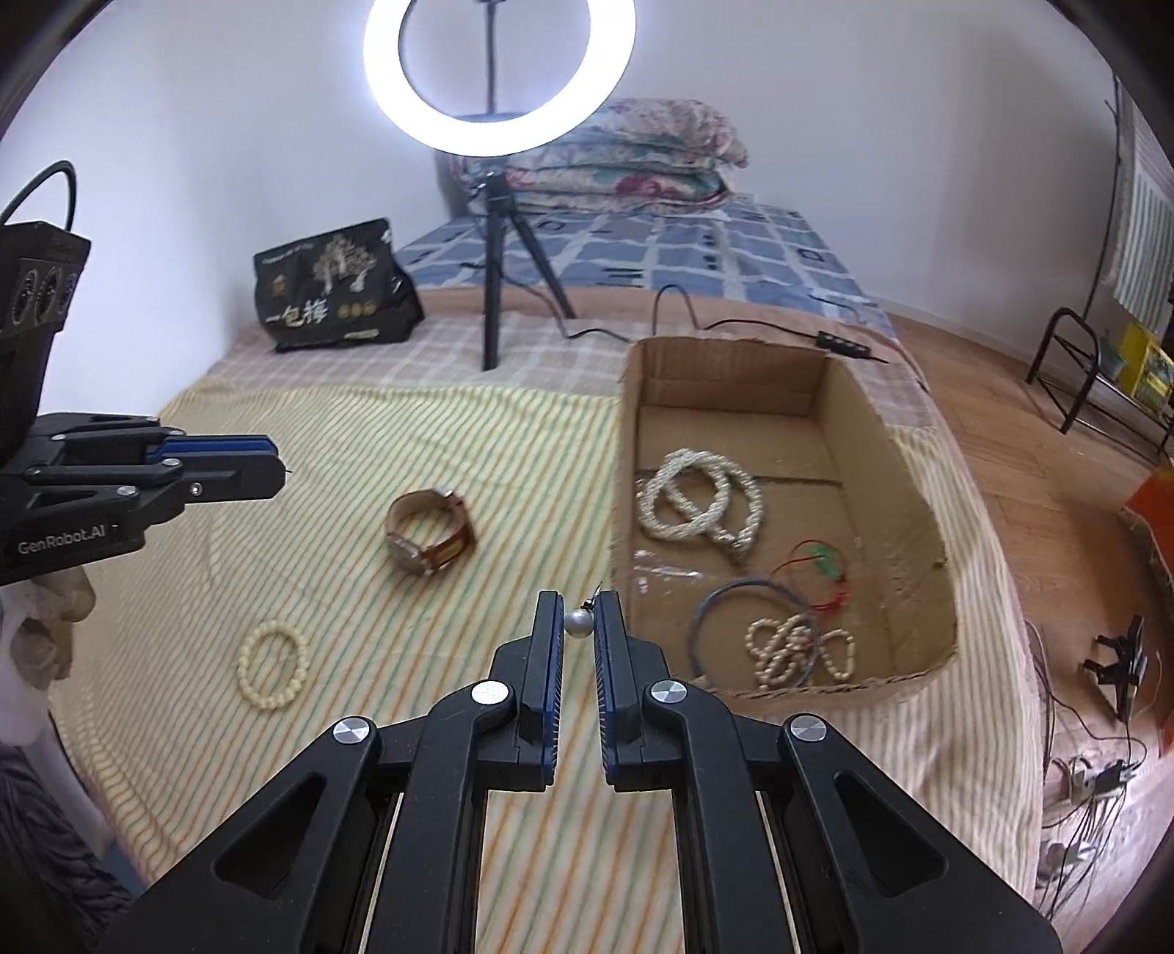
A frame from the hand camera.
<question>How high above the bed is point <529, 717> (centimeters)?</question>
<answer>Measured up from the bed, point <529, 717> is at 14.0cm.</answer>
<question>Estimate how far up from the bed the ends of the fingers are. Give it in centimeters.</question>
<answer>To bring its tips level with the bed, the hand must descend 10.3cm.</answer>
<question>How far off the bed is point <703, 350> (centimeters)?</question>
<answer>Point <703, 350> is 5.3cm above the bed.</answer>
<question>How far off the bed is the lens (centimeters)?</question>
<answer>The camera is 22.2cm above the bed.</answer>
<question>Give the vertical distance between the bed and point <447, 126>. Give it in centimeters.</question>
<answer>Measured up from the bed, point <447, 126> is at 23.6cm.</answer>
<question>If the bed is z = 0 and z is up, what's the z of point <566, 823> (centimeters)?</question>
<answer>Measured up from the bed, point <566, 823> is at 0.0cm.</answer>
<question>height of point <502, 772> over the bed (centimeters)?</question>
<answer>Measured up from the bed, point <502, 772> is at 14.1cm.</answer>
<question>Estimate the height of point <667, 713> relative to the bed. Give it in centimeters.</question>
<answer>Measured up from the bed, point <667, 713> is at 14.1cm.</answer>
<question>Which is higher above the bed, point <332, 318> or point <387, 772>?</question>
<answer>Of point <332, 318> and point <387, 772>, point <387, 772> is higher.</answer>
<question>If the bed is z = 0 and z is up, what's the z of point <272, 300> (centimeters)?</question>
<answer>Measured up from the bed, point <272, 300> is at 7.6cm.</answer>
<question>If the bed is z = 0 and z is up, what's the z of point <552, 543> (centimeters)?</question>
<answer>Relative to the bed, the height of point <552, 543> is 0.0cm.</answer>
